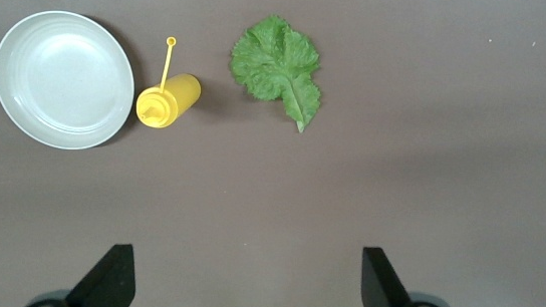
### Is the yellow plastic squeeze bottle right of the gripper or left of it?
Left.

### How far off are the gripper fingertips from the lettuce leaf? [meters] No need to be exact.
Around 0.41 metres.

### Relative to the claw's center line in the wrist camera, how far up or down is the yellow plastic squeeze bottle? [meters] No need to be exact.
Up 0.04 metres.

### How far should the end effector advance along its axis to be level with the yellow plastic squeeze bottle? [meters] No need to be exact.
Around 0.27 metres.

